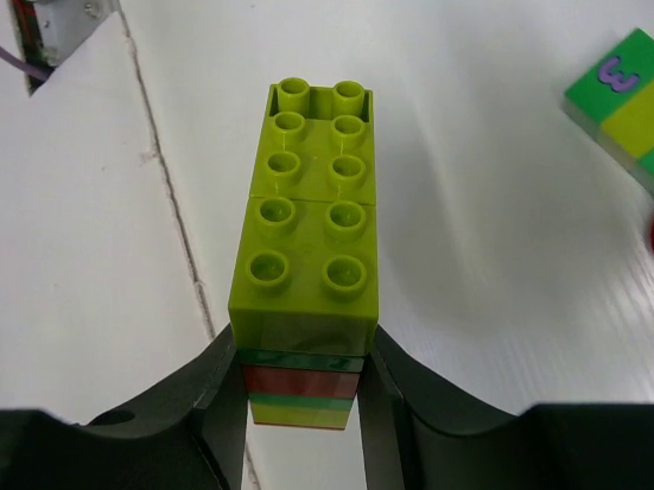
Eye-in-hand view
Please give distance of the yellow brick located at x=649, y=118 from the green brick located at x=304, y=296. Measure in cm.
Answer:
~15.6 centimeters
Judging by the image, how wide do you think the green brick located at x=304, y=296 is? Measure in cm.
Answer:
~3.1 centimeters
